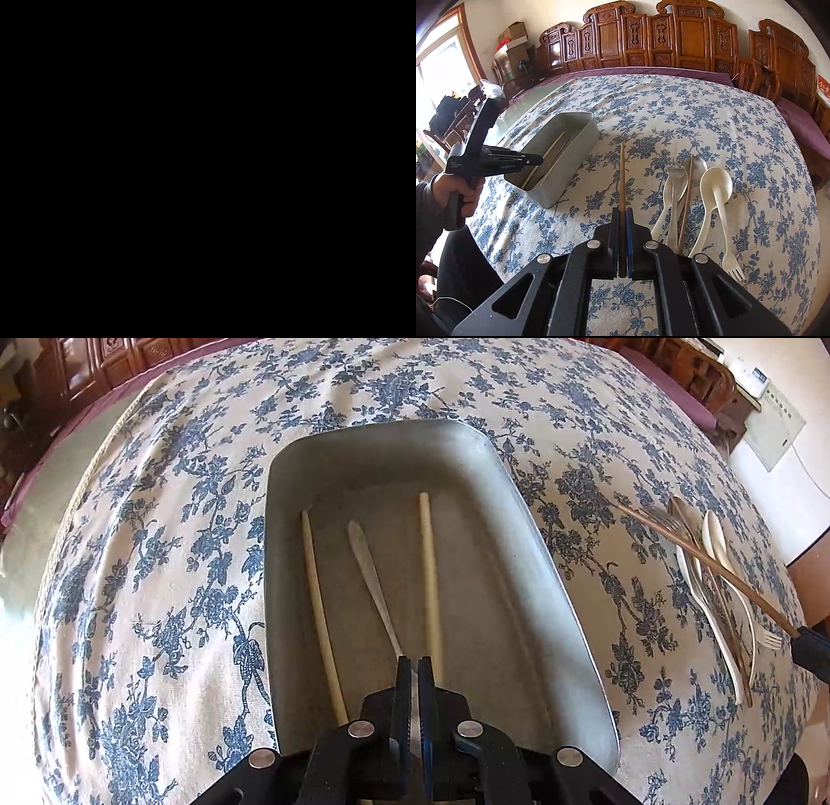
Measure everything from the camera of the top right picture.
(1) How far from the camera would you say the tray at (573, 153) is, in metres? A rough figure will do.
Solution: 0.27m
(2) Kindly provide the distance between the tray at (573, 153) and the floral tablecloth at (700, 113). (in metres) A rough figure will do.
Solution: 0.32m
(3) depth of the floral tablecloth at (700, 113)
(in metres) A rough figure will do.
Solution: 0.35m
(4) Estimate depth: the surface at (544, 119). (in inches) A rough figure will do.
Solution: 19in
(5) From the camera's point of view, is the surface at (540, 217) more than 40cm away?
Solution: No
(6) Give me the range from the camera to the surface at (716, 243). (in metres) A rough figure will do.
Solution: 0.17m
